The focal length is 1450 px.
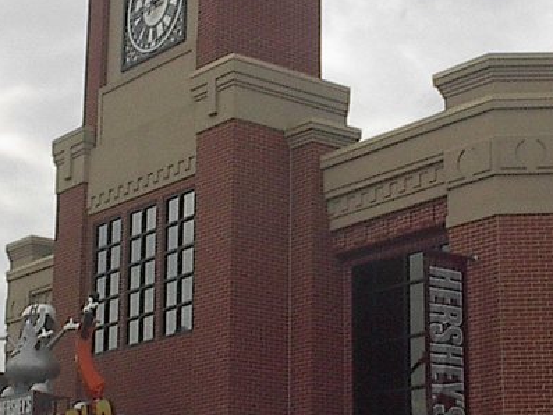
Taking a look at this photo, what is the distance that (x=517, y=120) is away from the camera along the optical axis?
24316mm

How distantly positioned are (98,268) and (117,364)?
2565mm

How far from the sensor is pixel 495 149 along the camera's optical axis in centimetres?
2421

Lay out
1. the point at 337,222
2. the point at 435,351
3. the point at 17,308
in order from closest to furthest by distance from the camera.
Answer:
the point at 435,351 → the point at 337,222 → the point at 17,308

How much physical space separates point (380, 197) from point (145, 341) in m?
6.00

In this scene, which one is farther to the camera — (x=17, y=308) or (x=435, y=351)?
(x=17, y=308)

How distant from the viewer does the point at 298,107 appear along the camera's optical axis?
29130 millimetres

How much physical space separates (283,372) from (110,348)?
4731 millimetres

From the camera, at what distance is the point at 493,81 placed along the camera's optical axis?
2556 centimetres

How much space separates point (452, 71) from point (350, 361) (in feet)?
18.7

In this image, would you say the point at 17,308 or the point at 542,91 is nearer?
the point at 542,91

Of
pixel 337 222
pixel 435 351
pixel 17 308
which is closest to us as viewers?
pixel 435 351

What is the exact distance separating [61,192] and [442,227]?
10472 millimetres

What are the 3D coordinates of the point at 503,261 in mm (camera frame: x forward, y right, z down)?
(23656, 3698, 874)

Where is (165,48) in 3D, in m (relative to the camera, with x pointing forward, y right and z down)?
(30.84, -2.35, -3.37)

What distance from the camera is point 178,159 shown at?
29.5 metres

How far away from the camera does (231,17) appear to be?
2960cm

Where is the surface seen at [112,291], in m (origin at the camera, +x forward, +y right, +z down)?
(30.82, -3.49, 1.79)

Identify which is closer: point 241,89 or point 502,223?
point 502,223

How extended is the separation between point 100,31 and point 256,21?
4.86m

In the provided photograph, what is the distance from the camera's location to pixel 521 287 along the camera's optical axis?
23.5m

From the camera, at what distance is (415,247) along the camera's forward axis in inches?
1041

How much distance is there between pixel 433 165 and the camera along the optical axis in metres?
25.6
